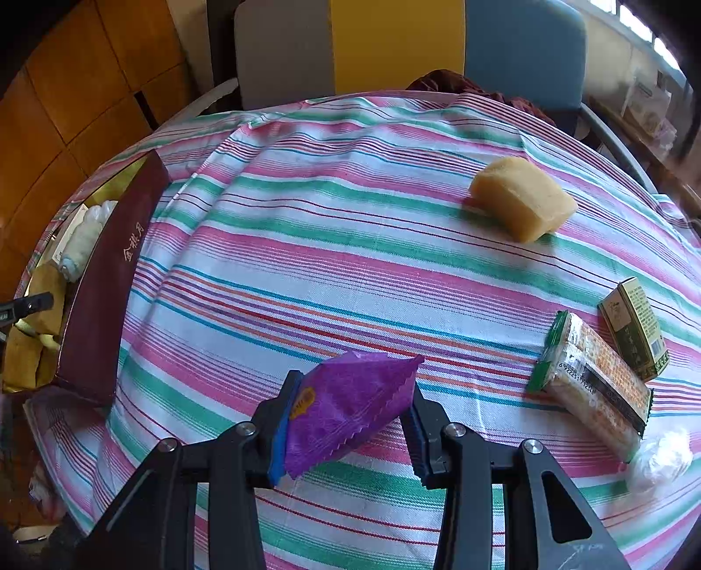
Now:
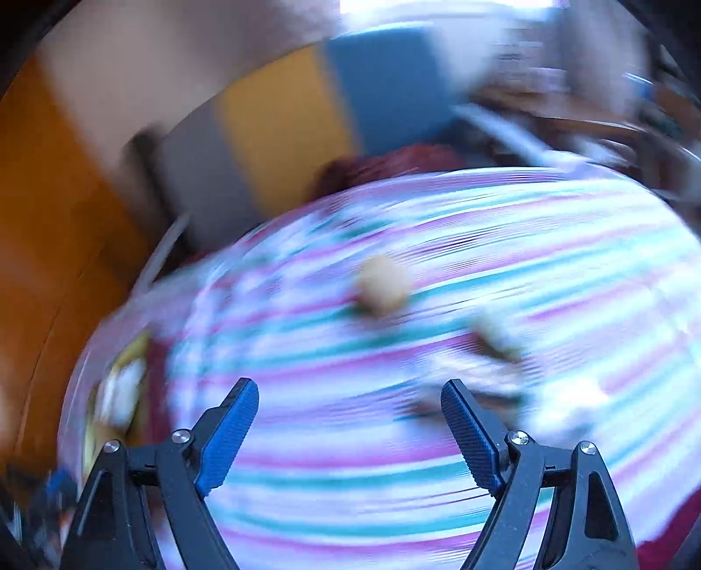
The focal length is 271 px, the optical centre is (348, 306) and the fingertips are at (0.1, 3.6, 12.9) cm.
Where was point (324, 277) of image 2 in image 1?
[430, 161]
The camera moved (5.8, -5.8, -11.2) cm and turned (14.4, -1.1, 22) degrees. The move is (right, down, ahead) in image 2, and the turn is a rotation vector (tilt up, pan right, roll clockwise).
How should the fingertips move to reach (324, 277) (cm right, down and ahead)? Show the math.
Match in image 1: (430, 161)
Lens distortion: too large to triangulate
Depth ≈ 35.6 cm
Right of the camera = (x - centre x) * depth / focal length = (324 - 348) * 35.6 / 271 = -3.2 cm
Down from the camera = (y - centre y) * depth / focal length = (277 - 306) * 35.6 / 271 = -3.8 cm
Offset = (right, down, depth) - fingertips = (-3.2, -3.8, 35.6) - (0.1, 3.6, 12.9) = (-3.3, -7.4, 22.7) cm
If I closed now, would that point be between the fingertips? no
